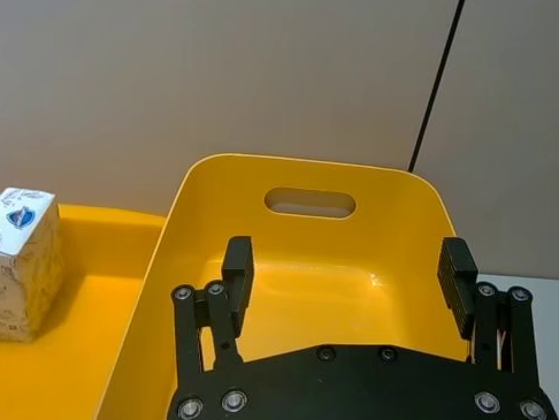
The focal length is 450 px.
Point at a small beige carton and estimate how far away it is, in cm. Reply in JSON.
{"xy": [12, 264], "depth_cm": 28.5}
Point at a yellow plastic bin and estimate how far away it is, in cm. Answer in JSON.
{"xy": [352, 279], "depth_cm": 43.2}
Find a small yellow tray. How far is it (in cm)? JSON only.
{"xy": [39, 388], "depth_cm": 31.4}
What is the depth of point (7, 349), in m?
0.331
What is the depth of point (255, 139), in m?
0.367
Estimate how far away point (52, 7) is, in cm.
30.2
